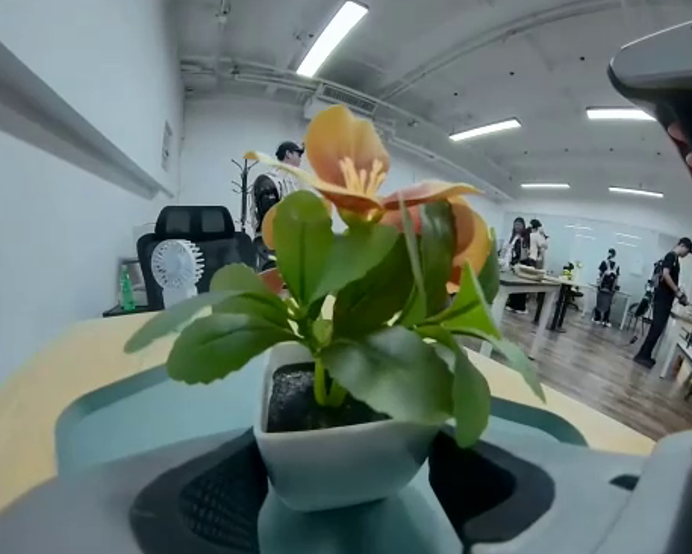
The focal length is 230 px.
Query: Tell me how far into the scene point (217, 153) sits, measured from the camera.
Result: 306.8 cm
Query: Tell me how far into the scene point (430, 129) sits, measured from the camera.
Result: 442.1 cm
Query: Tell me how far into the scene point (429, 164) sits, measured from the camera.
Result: 496.8 cm
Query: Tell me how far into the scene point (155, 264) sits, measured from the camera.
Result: 26.8 cm
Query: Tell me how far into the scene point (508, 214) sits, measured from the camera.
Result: 637.0 cm
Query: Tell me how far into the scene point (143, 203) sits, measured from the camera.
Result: 191.9 cm
